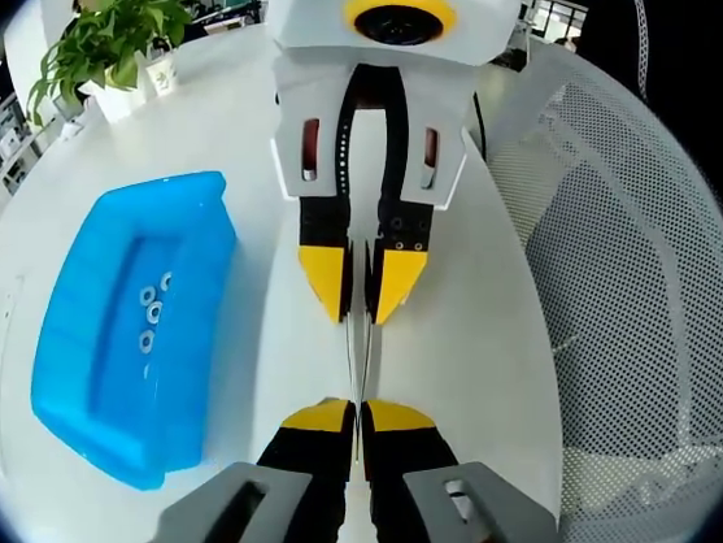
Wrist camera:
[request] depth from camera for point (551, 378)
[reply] 14 centimetres.
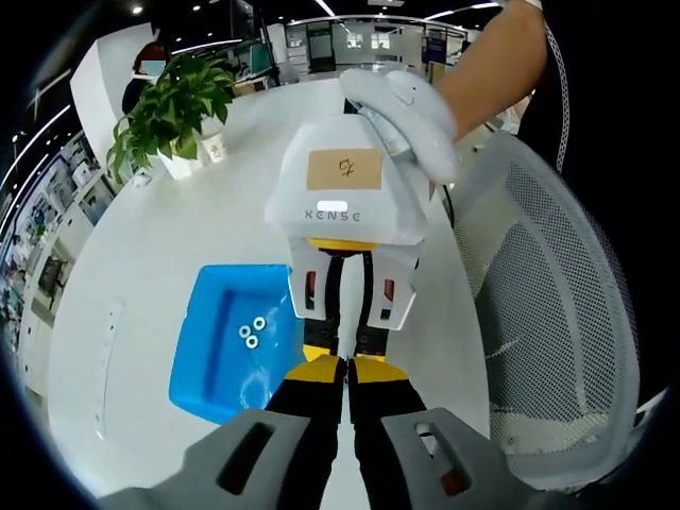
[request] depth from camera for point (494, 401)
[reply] 18 centimetres.
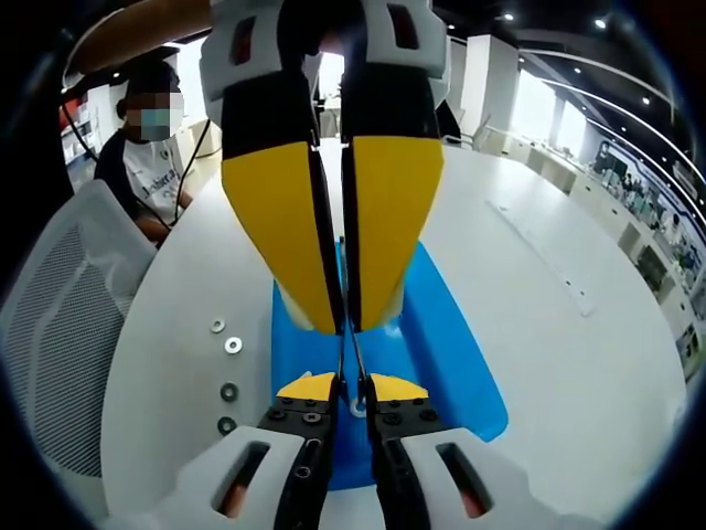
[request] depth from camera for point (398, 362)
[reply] 17 centimetres.
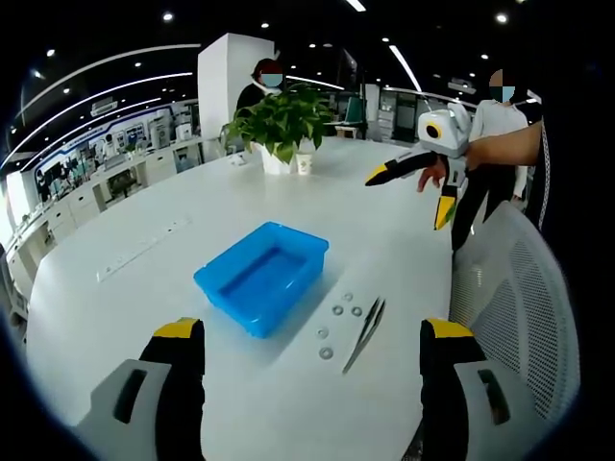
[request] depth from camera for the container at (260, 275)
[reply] 31 centimetres.
